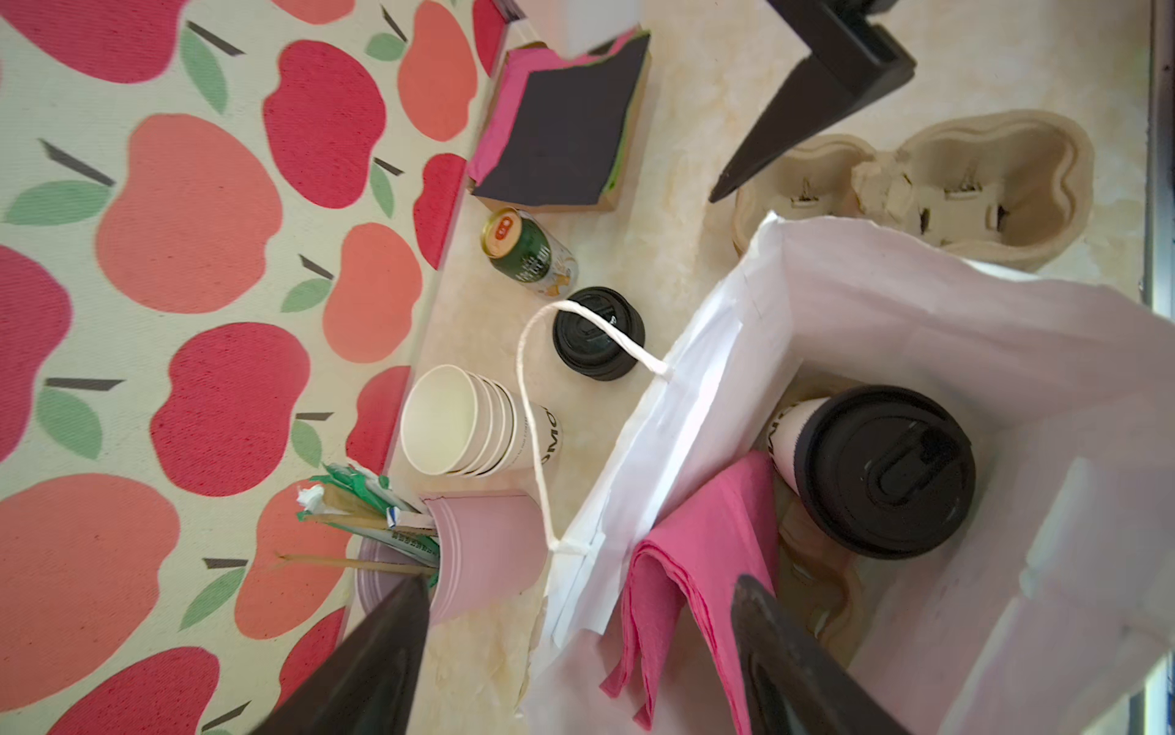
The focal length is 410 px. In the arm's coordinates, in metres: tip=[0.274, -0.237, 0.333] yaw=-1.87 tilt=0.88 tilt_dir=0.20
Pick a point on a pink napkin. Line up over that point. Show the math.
Pink napkin: pixel (712, 544)
Spot straight below the gripper: (695, 542)
Gap right in the image ≈ 0.004 m
Gap up in the image ≈ -0.002 m
Image right, in the arm's axes = (cos(yaw), sin(yaw)) = (cos(-1.87), sin(-1.87)) = (-0.295, -0.956)
Image up, in the arm's axes = (-sin(yaw), cos(yaw)) = (0.956, -0.295)
Move = gap right * image right + gap up * image up = 0.004 * (-0.295, -0.956) + (-0.002) * (0.956, -0.295) = (-0.003, -0.003) m
New position = tip + move = (0.274, -0.237) + (-0.003, -0.003) = (0.271, -0.240) m
Length of the move = sqrt((-0.003)^2 + (-0.003)^2) = 0.004 m
Already lined up (within 0.02 m)? 0.004 < 0.02, so yes
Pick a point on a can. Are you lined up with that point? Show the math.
Can: pixel (520, 246)
Spot straight below the gripper: (695, 542)
Gap right in the image ≈ -0.182 m
Gap up in the image ≈ 0.245 m
Image right, in the arm's axes = (cos(yaw), sin(yaw)) = (cos(-1.87), sin(-1.87)) = (-0.295, -0.956)
Image up, in the arm's axes = (-sin(yaw), cos(yaw)) = (0.956, -0.295)
Move = gap right * image right + gap up * image up = -0.182 * (-0.295, -0.956) + 0.245 * (0.956, -0.295) = (0.288, 0.102) m
New position = tip + move = (0.274, -0.237) + (0.288, 0.102) = (0.562, -0.135) m
Length of the move = sqrt(0.288^2 + 0.102^2) = 0.306 m
Lined up (within 0.02 m)? 0.306 >= 0.02, so no
